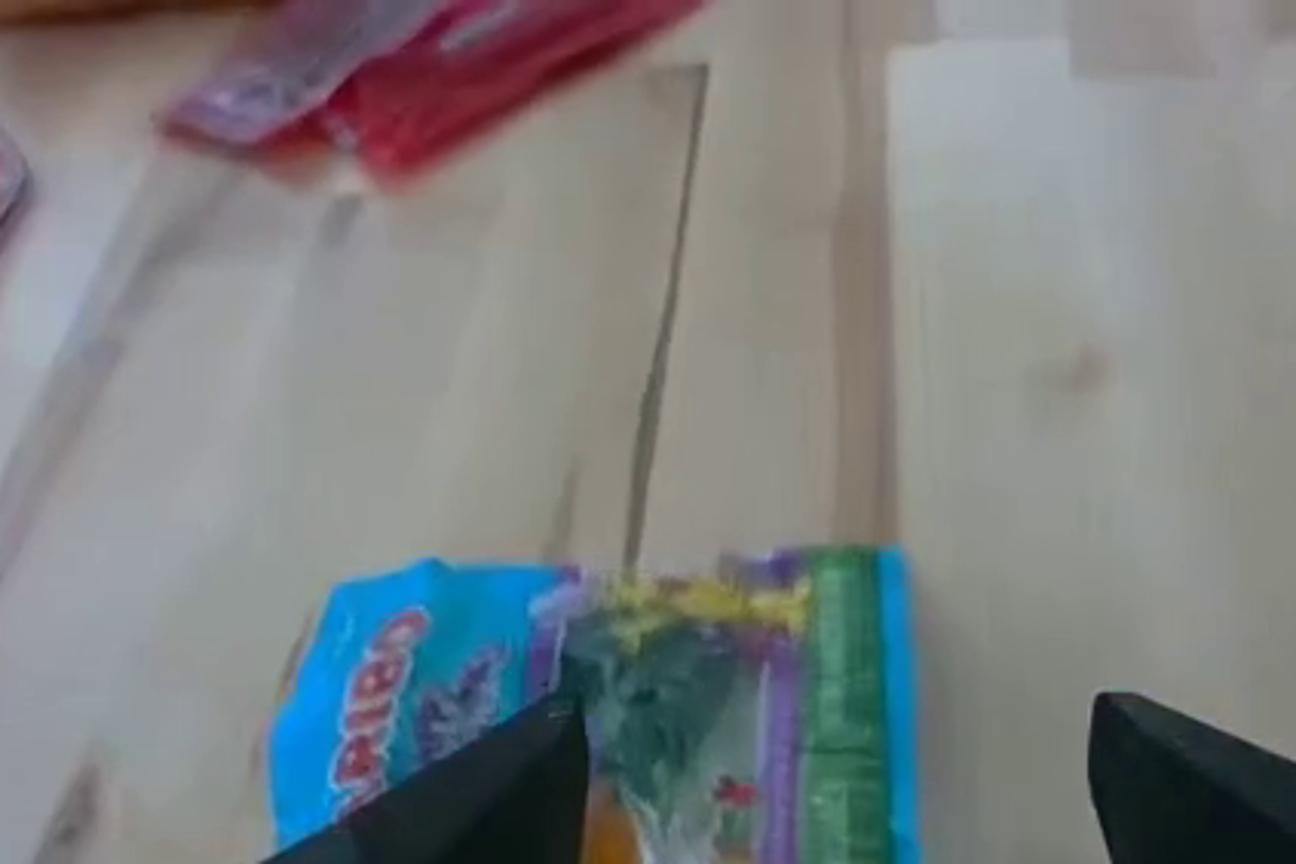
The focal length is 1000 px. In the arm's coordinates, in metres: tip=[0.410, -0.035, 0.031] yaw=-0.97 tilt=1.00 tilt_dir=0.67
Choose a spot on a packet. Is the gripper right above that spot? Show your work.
Packet: pixel (684, 770)
Where the gripper would land: (851, 827)
Error right in the image ≈ -0.023 m
Error up in the image ≈ 0.009 m
Image right, in the arm's axes = (cos(yaw), sin(yaw)) = (cos(-0.97), sin(-0.97)) = (0.565, -0.825)
Image up, in the arm's axes = (-sin(yaw), cos(yaw)) = (0.825, 0.565)
Move = error right × image right + error up × image up = -0.023 × (0.565, -0.825) + 0.009 × (0.825, 0.565) = (-0.006, 0.024) m
Target = tip + move = (0.410, -0.035) + (-0.006, 0.024) = (0.404, -0.011) m
Length of the move = √((-0.006)² + 0.024²) = 0.025 m
Lined up (within 0.02 m)? 0.025 ≥ 0.02, so no
